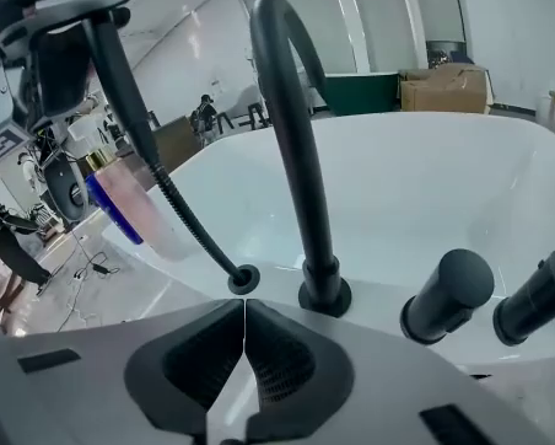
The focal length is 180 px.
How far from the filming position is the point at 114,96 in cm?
9.2

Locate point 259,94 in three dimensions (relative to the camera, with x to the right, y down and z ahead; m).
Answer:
(-0.126, -1.147, 1.464)

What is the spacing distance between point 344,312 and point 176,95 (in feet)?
17.755

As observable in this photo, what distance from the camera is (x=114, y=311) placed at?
893 mm

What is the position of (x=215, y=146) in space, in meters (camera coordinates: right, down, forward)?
(-0.309, -0.387, 0.872)

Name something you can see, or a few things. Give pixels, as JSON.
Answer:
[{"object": "black hose", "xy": [157, 177]}, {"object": "small black ring", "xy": [243, 279]}]

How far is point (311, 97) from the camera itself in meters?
2.868

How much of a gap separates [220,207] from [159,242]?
0.603m

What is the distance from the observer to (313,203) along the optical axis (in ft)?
0.451

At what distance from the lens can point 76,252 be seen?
1.585m

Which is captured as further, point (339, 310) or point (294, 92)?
point (339, 310)

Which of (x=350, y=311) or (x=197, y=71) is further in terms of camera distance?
(x=197, y=71)

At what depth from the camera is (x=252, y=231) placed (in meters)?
0.972

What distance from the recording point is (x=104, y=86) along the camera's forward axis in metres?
0.084

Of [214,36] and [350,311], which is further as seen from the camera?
[214,36]

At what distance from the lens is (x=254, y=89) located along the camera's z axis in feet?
4.913

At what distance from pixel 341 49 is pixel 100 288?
4272 millimetres

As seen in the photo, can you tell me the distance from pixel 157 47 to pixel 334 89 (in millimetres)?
4355
